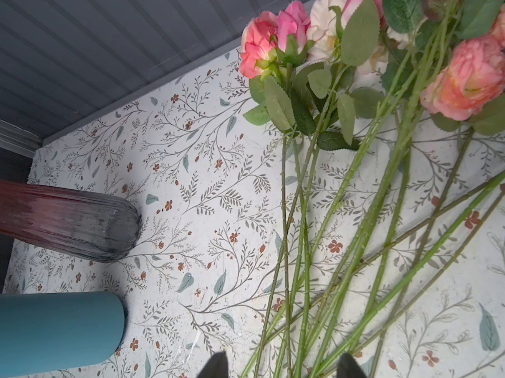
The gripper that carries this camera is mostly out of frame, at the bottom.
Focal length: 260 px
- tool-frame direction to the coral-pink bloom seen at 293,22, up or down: up
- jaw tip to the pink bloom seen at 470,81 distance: 25.8 cm
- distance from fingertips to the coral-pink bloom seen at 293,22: 36.1 cm
